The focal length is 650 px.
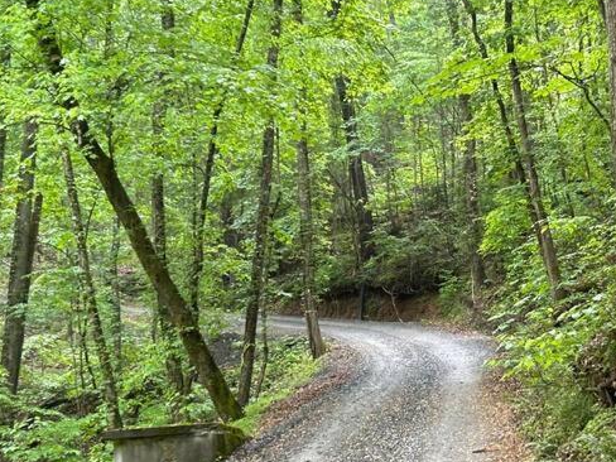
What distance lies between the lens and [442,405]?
11161mm

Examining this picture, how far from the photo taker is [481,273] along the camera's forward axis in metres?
22.0

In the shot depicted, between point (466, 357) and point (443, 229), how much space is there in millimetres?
10652

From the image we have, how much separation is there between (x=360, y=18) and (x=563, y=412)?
9427 mm

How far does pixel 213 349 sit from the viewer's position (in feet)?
81.8

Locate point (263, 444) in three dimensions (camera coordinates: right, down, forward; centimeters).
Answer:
(-69, 340, 1046)

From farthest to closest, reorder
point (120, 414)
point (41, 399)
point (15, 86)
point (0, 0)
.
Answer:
1. point (41, 399)
2. point (120, 414)
3. point (0, 0)
4. point (15, 86)

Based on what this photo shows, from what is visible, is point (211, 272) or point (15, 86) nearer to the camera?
point (15, 86)

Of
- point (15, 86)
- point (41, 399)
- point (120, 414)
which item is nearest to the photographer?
point (15, 86)

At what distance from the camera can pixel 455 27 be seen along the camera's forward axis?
672 inches

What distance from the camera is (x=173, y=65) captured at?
1013 cm

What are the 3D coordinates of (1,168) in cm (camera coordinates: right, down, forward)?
(-726, -149, 1636)

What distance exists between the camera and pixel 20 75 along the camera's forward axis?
10.9 metres

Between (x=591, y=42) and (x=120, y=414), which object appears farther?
(x=120, y=414)

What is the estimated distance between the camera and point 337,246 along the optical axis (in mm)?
30239

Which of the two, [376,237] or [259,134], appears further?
[376,237]

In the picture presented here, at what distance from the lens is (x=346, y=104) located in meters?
24.9

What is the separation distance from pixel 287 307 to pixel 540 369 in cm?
2484

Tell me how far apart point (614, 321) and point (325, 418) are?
6.30 metres

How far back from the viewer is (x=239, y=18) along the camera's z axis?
13603 mm

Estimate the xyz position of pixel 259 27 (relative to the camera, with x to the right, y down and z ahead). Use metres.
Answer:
(-1.00, -4.35, 14.04)

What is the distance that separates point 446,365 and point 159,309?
21.8 ft

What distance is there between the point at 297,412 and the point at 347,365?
447 cm
